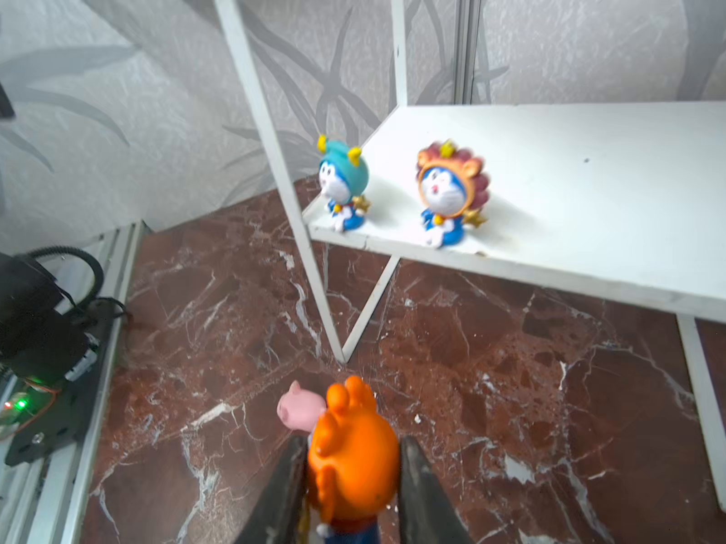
Length of the straight line joining the orange figurine located at (353,461) and the pig located at (299,407)? (in m) Answer in a sentence.
Answer: The 3D distance between the orange figurine located at (353,461) and the pig located at (299,407) comes to 0.204 m.
Which one is closer up, the orange figurine located at (353,461) or the pig located at (299,407)? Answer in a sentence.
Answer: Out of the orange figurine located at (353,461) and the pig located at (299,407), closest to the camera is the orange figurine.
Let me know the depth of the point at (141,268). (in m) Answer in a sentence.
Answer: As far as I can tell, the point at (141,268) is 0.483 m from the camera.
How far is it from the point at (179,266) over to the point at (14,487)? (in m) Answer in a sentence.
Answer: The point at (179,266) and the point at (14,487) are 0.284 m apart.
Depth to the point at (179,266), please. (in m) Use a full sentence.
Answer: The camera's distance to the point at (179,266) comes out to 0.470 m.
Let me check the distance from the point at (125,250) to the point at (357,456). (in m) Answer in a sentence.
Answer: The distance separating the point at (125,250) and the point at (357,456) is roughly 0.621 m.
How far back from the point at (14,487) is the point at (125,250) along the optical axis? (in m) Answer in a sentence.
Answer: Along the optical axis, the point at (125,250) is offset behind the point at (14,487) by 0.259 m.
Range to the point at (34,241)? (in m) Answer in a sentence.
Answer: The point at (34,241) lies at roughly 0.539 m from the camera.
